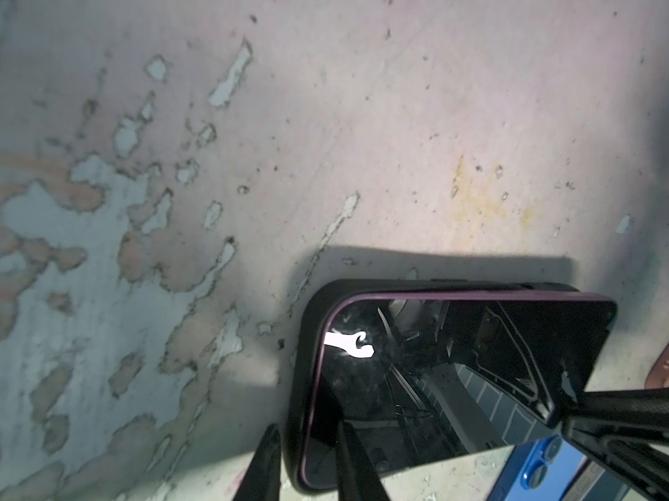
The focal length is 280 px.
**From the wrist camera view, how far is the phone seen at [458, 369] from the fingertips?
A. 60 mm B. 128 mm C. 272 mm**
A

